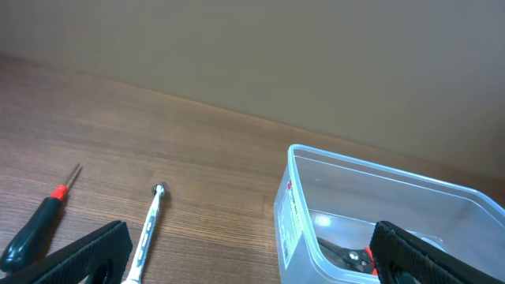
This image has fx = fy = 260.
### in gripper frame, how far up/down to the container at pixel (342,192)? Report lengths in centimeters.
15.7 down

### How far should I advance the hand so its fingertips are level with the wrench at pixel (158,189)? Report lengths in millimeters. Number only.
182

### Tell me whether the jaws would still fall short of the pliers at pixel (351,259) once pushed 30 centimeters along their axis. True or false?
false

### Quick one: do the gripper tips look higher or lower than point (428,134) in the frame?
lower

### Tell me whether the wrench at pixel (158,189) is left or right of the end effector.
left

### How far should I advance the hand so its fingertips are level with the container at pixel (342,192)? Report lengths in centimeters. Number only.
23.2

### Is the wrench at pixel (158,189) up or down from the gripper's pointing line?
down

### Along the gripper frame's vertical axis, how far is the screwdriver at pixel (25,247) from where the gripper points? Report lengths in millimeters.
103 down

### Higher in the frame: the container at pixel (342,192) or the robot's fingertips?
the container at pixel (342,192)

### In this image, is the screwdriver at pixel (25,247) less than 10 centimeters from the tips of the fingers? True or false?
false

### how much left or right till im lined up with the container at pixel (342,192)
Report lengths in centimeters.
13.0 right

